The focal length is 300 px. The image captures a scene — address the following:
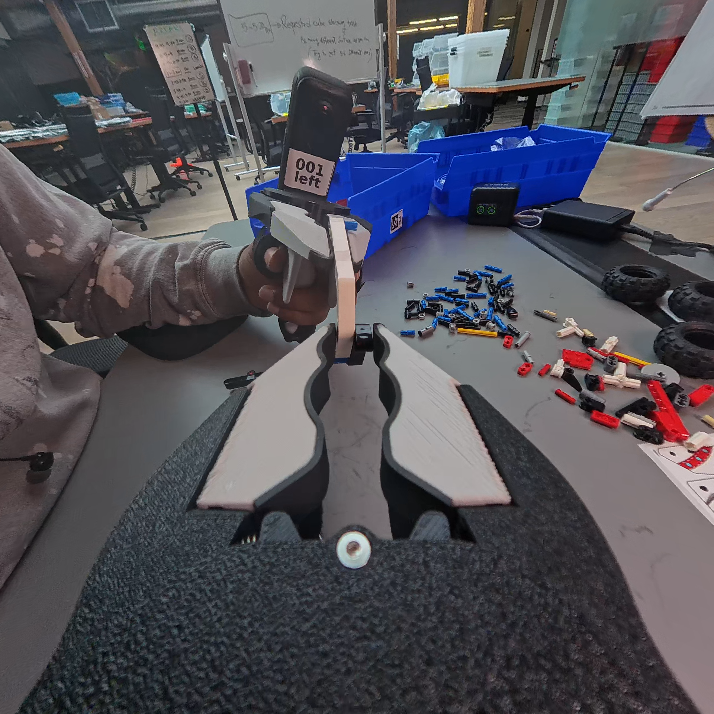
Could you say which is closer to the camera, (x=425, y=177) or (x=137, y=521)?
(x=137, y=521)

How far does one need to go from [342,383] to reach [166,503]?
0.23 metres

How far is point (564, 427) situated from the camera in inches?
9.00

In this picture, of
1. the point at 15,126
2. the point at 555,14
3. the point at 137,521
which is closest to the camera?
the point at 137,521

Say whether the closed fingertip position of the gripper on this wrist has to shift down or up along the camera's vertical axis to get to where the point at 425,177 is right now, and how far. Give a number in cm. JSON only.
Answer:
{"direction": "up", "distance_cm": 30.2}

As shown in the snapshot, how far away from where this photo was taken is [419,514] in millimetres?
71

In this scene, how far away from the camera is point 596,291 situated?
0.35 metres

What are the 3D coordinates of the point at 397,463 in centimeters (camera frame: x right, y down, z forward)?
(1.0, 2.5, 7.1)

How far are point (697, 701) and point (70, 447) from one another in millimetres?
407

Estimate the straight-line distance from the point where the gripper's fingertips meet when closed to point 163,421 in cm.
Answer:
22.7

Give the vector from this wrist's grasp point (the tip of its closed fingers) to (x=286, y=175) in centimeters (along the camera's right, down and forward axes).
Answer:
(-6.0, -14.2, 10.5)

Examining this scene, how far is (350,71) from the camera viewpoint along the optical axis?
1.94 m

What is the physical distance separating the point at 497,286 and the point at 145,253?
411 millimetres

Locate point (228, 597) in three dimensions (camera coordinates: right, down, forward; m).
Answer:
(-0.020, 0.037, 0.046)

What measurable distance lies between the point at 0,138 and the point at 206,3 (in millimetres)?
4311

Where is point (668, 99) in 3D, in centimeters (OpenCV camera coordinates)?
(27.5, -22.8, 26.4)

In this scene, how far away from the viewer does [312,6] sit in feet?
5.67

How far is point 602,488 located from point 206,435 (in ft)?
0.78

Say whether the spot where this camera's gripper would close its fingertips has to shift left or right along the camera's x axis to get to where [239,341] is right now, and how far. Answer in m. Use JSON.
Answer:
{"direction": "left", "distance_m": 0.139}

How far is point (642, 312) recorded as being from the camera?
0.32 metres

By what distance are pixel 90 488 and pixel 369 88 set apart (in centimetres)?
305.1

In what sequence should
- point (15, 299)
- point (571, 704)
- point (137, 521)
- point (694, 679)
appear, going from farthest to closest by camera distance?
1. point (15, 299)
2. point (694, 679)
3. point (137, 521)
4. point (571, 704)

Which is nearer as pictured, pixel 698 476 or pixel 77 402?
pixel 698 476

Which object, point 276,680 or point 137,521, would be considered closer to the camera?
point 276,680

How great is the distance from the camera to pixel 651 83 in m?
3.50

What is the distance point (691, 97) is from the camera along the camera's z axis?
0.818ft

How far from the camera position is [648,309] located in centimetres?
31.9
